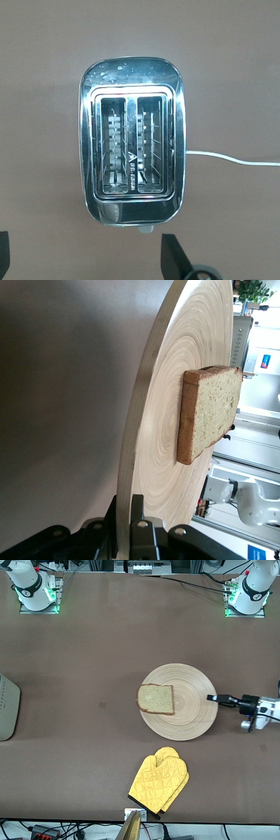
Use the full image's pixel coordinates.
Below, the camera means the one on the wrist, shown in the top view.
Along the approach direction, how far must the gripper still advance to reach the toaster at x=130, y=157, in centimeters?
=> About 21.8 centimeters
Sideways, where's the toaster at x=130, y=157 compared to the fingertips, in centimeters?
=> Right by 5.1 centimeters
